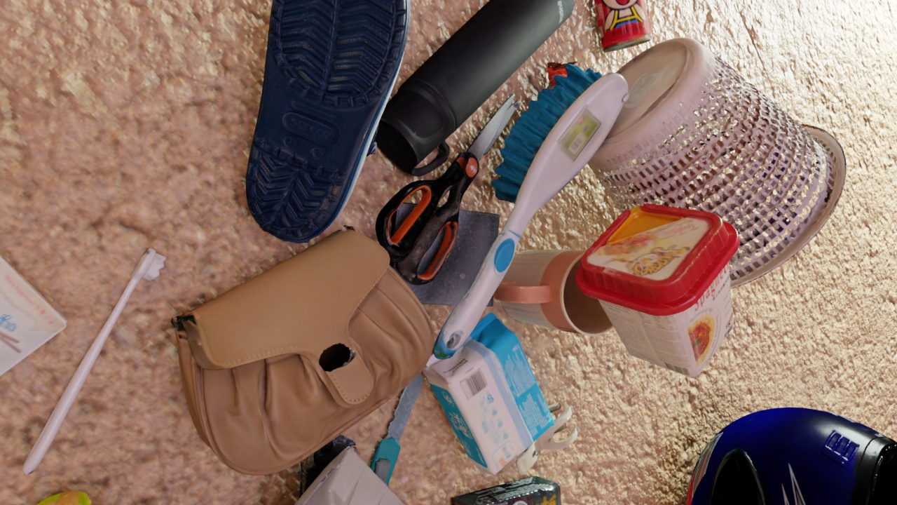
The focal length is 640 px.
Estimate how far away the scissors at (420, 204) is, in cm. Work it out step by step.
Edges: (513, 95), (403, 277)
Real size parallel to the image plane ~ 19.8 cm
Size in pixels = sqrt((513 - 403)**2 + (277 - 95)**2) = 213 px
Distance = focal length * real size / size in pixels = 640 * 19.8 / 213 = 59.5 cm
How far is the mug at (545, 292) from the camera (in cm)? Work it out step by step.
Edges: (495, 301), (598, 302)
Real size parallel to the image plane ~ 10.3 cm
Size in pixels = sqrt((598 - 495)**2 + (302 - 301)**2) = 103 px
Distance = focal length * real size / size in pixels = 640 * 10.3 / 103 = 64.0 cm
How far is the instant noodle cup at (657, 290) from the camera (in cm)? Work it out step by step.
Edges: (661, 205), (661, 367)
Real size parallel to the image plane ~ 14.6 cm
Size in pixels = 367 - 205 = 162 px
Distance = focal length * real size / size in pixels = 640 * 14.6 / 162 = 57.7 cm
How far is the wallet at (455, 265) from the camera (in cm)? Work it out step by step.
Edges: (396, 222), (499, 222)
Real size parallel to the image plane ~ 10.1 cm
Size in pixels = 499 - 396 = 103 px
Distance = focal length * real size / size in pixels = 640 * 10.1 / 103 = 62.8 cm
